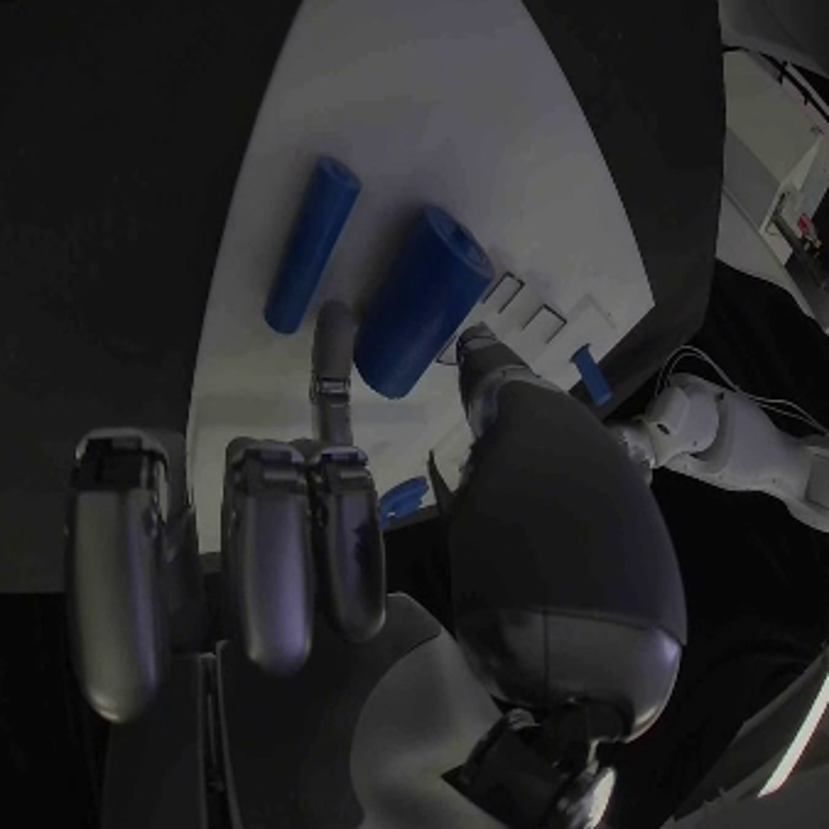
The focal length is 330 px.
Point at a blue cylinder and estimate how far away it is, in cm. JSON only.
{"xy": [440, 273], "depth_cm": 10.3}
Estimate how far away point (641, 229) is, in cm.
17.4
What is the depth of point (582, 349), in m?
0.255
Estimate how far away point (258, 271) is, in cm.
10.5
